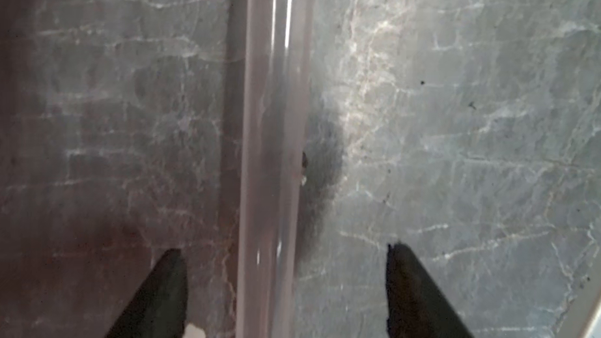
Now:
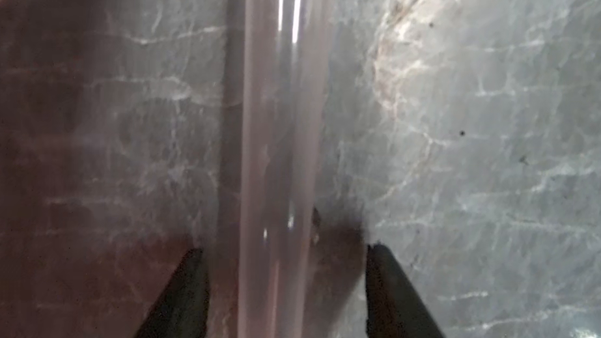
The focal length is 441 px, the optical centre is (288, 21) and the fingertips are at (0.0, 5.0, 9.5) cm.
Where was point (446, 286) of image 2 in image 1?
[413, 220]
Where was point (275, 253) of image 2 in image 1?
[271, 198]
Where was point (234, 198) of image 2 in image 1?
[235, 144]
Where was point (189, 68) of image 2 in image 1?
[198, 28]
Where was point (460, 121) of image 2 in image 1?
[420, 72]
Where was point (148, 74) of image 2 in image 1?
[162, 34]
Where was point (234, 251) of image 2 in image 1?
[235, 194]
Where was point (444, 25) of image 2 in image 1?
out of view
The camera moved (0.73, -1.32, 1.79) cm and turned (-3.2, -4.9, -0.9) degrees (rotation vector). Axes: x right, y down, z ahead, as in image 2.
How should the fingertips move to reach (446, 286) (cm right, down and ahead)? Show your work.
Match in image 1: (413, 220)
Lens distortion: small
With the camera's turn undone = (413, 220) rotated by (3.2, 4.9, 0.9) degrees = (448, 198)
Disparity in y = 198 − 286 = -88 px
Pixels from centre = 198 − 21 = 177 px
Depth = (focal length × move down − pixels from centre × move ahead) ÷ disparity = (441 × (-1.32) − 177 × 1.79) ÷ (-88) = (-582.12 − 316.83) ÷ (-88) = -898.95 ÷ (-88) = 10.2 cm
Right of the camera ≈ 3.7 cm
Down from the camera ≈ 5.7 cm
Offset = (right, down, depth) − fingertips = (3.7, 5.7, 10.2) − (0.0, 5.0, 9.5) = (3.7, 0.7, 0.7) cm
Between the fingers? maybe
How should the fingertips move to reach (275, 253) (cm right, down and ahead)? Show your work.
Match in image 1: (271, 198)
Lens distortion: small
With the camera's turn undone = (271, 198) rotated by (3.2, 4.9, 0.9) degrees = (306, 170)
Disparity in y = 170 − 253 = -83 px
Pixels from centre = 170 − 21 = 149 px
Depth = (focal length × move down − pixels from centre × move ahead) ÷ disparity = (441 × (-1.32) − 149 × 1.79) ÷ (-83) = (-582.12 − 266.71) ÷ (-83) = -848.83 ÷ (-83) = 10.2 cm
Right of the camera ≈ -0.3 cm
Down from the camera ≈ 5.0 cm
Offset = (right, down, depth) − fingertips = (-0.3, 5.0, 10.2) − (0.0, 5.0, 9.5) = (-0.3, 0.0, 0.7) cm
Between the fingers? maybe
